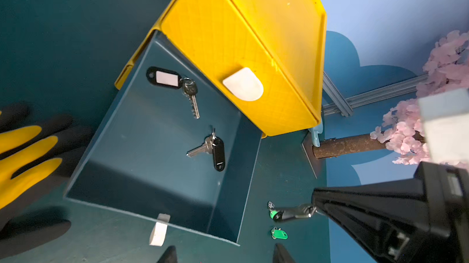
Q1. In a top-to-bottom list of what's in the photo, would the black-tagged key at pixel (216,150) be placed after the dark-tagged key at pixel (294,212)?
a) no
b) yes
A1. a

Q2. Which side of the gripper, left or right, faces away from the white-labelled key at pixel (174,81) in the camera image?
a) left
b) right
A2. b

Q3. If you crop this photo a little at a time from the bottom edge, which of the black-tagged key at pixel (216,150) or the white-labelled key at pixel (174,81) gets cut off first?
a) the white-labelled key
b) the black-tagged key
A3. b

